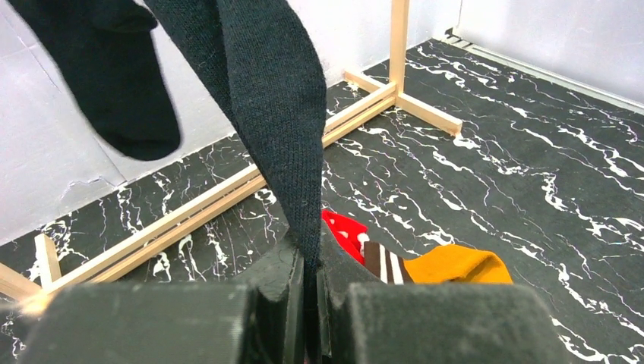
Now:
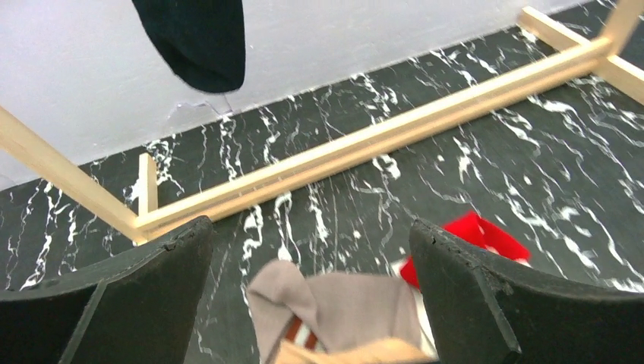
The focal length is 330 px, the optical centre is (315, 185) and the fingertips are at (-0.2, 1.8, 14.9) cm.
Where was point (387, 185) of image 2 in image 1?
[268, 210]
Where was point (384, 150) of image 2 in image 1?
[262, 184]
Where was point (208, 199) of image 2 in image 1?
[114, 254]
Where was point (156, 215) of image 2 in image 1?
[61, 282]
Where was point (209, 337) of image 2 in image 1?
out of view
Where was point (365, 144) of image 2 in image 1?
[246, 181]
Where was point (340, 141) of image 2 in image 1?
[225, 182]
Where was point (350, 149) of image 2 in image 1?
[234, 186]
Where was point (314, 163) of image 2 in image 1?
[206, 203]
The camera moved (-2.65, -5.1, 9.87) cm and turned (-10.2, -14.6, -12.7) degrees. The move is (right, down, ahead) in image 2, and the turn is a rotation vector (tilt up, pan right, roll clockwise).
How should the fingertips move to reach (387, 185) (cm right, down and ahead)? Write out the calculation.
In image 1: (268, 210)
Lens distortion: small
Corrected for the turn = (268, 210) rotated by (10.2, 14.6, 12.7) degrees = (354, 150)
Parallax in y = 150 - 185 = -35 px
Pixels from centre = 150 - 185 = -35 px
Depth = (focal length · move down - pixels from centre · move ahead) / parallax = (330 · (-5.1) - (-35) · 9.87) / (-35) = (-1683 - (-345.45)) / (-35) = -1337.55 / (-35) = 38.2 cm
Right of the camera = (x - centre x) · depth / focal length = (387 - 315) · 38.2 / 330 = 8.3 cm
Down from the camera = (y - centre y) · depth / focal length = (185 - 185) · 38.2 / 330 = 0.0 cm
Offset = (right, down, depth) - fingertips = (8.3, 0.0, 38.2) - (-0.2, 1.8, 14.9) = (8.5, -1.8, 23.3) cm
Would the fingertips close on that exact spot? no
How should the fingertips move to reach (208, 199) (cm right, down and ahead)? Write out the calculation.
In image 1: (114, 254)
Lens distortion: small
Corrected for the turn = (114, 254) rotated by (10.2, 14.6, 12.7) degrees = (214, 159)
Parallax in y = 159 - 199 = -40 px
Pixels from centre = 159 - 185 = -26 px
Depth = (focal length · move down - pixels from centre · move ahead) / parallax = (330 · (-5.1) - (-26) · 9.87) / (-40) = (-1683 - (-256.62)) / (-40) = -1426.38 / (-40) = 35.7 cm
Right of the camera = (x - centre x) · depth / focal length = (208 - 315) · 35.7 / 330 = -11.6 cm
Down from the camera = (y - centre y) · depth / focal length = (199 - 185) · 35.7 / 330 = 1.5 cm
Offset = (right, down, depth) - fingertips = (-11.6, 1.5, 35.7) - (-0.2, 1.8, 14.9) = (-11.4, -0.3, 20.8) cm
Would the fingertips close on that exact spot? no
